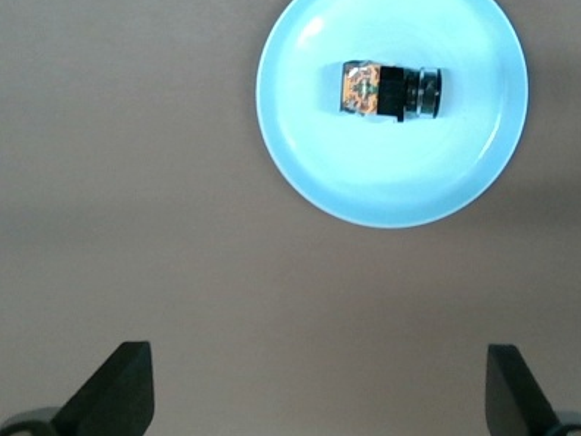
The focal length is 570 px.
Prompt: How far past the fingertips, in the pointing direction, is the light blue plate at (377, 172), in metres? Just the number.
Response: 0.255

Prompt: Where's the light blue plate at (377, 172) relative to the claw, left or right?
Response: right

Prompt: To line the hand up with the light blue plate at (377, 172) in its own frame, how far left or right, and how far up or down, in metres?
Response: 0.026 right / 0.031 up

